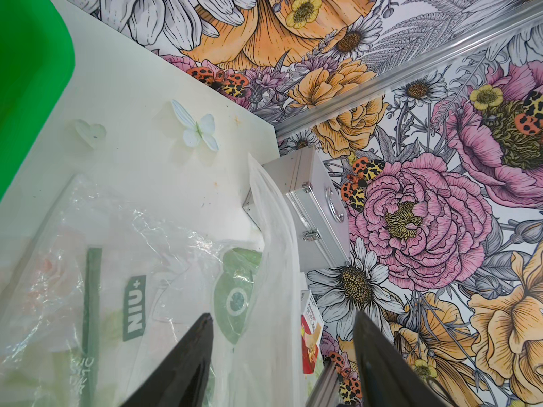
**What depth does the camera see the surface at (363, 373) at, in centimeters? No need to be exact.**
9 centimeters

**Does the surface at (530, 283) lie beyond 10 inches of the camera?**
yes

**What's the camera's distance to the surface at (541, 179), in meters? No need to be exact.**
0.48 meters

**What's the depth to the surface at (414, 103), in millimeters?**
608 millimeters

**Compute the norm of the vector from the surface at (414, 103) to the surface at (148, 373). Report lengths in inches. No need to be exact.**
31 inches

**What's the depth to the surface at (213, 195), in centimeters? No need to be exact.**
46 centimeters

